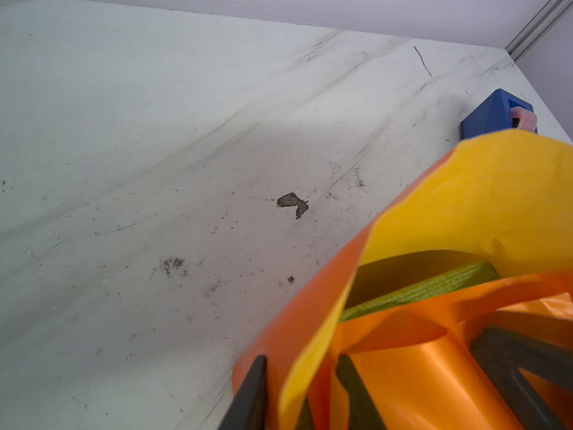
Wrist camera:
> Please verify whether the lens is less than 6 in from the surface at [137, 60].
No
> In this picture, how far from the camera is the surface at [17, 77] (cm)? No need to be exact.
26
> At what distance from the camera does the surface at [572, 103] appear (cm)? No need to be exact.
50
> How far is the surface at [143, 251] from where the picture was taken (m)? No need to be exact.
0.22
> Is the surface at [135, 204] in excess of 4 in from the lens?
Yes
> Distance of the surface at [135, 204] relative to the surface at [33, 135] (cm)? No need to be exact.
10
